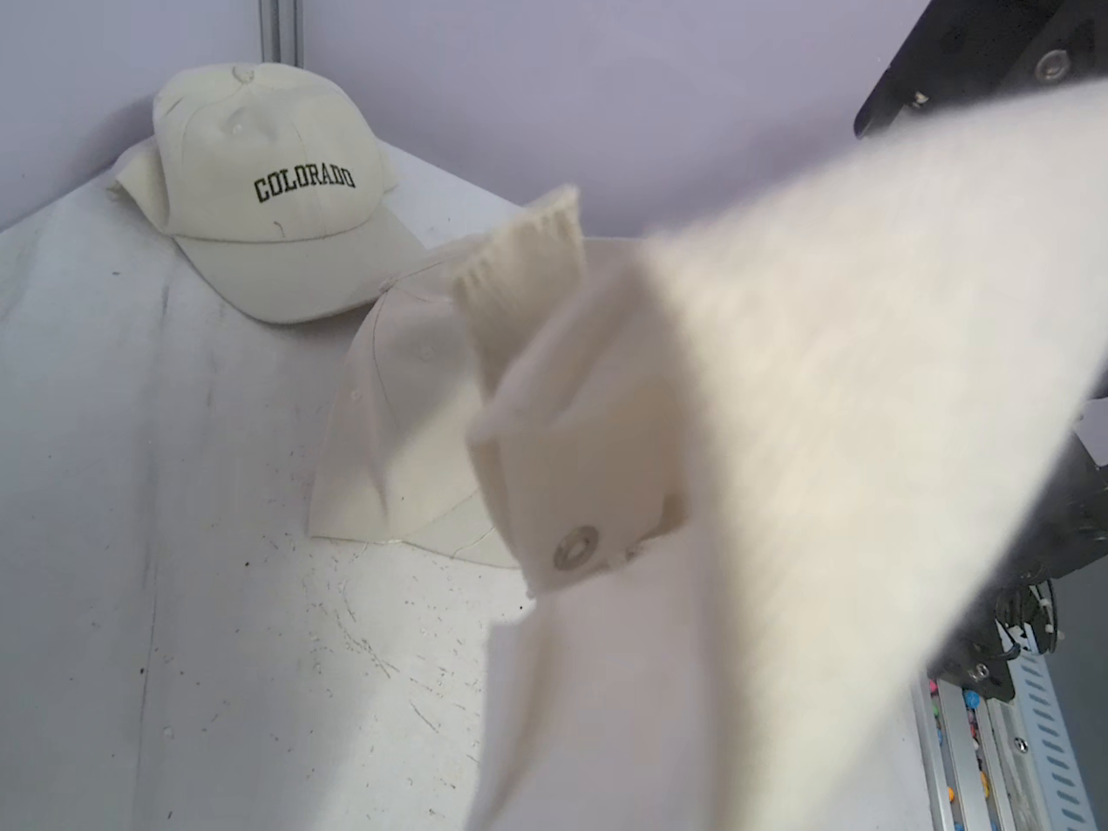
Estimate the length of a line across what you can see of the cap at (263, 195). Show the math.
Actual size: about 17.8 cm
Edges: (190, 260), (359, 113)
Size in pixels = sqrt((359 - 190)^2 + (260 - 113)^2) = 224 px
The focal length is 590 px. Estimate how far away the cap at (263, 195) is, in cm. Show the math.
Distance = focal length * actual size / size in pixels = 590 * 17.8 / 224 = 46.9 cm
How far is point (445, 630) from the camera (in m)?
0.342
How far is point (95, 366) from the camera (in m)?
0.367
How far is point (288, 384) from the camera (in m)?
0.408
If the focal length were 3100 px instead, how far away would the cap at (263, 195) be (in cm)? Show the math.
Distance = focal length * actual size / size in pixels = 3100 * 17.8 / 224 = 246.3 cm
